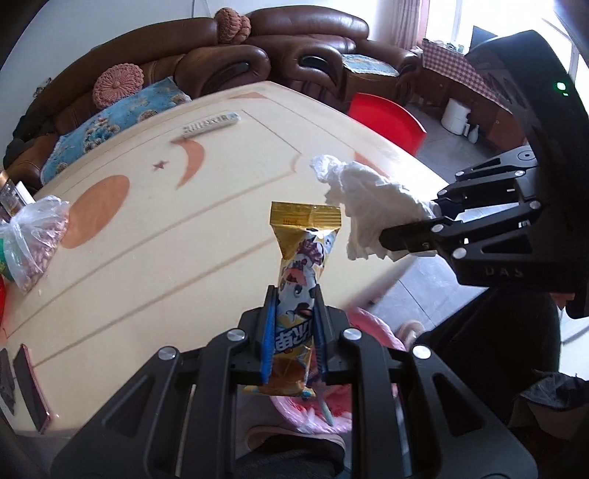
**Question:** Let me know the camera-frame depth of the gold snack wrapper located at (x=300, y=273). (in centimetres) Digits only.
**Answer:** 10.5

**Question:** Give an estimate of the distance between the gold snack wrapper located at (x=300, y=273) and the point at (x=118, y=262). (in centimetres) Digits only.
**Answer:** 30.3

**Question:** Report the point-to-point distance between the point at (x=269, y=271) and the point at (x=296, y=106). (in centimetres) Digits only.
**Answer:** 49.0

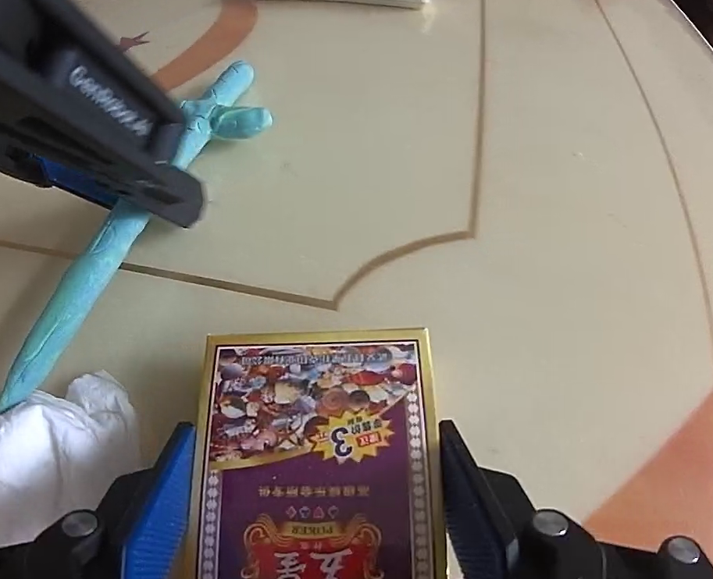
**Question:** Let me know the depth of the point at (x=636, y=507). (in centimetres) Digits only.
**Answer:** 11.4

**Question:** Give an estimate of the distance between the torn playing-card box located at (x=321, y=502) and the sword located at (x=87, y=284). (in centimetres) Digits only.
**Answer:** 9.9

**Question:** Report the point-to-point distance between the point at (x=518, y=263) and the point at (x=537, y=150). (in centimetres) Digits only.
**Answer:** 6.9

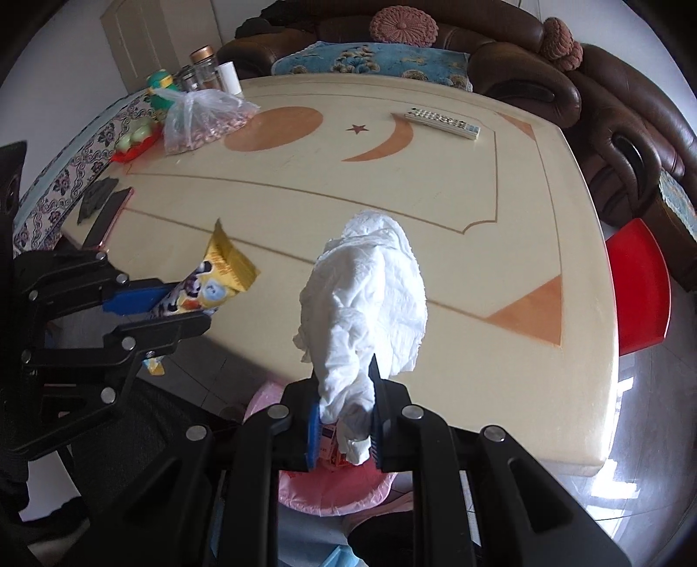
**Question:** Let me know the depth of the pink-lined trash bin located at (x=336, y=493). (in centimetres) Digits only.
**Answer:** 36.3

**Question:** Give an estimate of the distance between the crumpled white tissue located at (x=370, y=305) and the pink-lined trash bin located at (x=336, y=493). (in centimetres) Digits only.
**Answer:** 42.3

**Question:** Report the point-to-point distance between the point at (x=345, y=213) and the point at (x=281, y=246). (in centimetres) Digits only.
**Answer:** 8.5

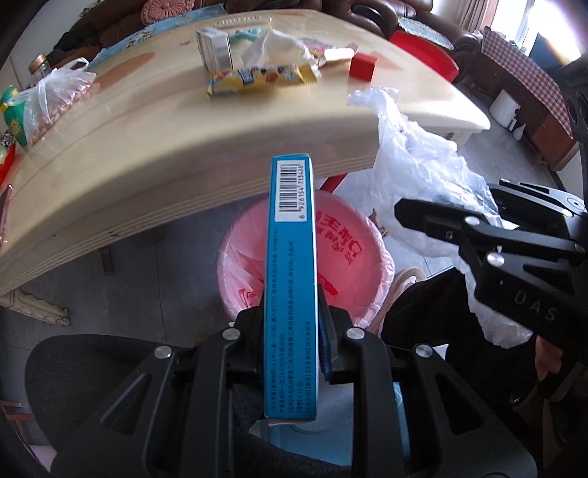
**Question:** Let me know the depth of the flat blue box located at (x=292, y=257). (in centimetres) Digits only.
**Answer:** 8.2

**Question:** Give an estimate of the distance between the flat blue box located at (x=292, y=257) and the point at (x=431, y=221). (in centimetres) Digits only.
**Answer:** 7.0

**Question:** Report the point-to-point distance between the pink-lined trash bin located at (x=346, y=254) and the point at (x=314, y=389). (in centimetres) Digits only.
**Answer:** 38.6

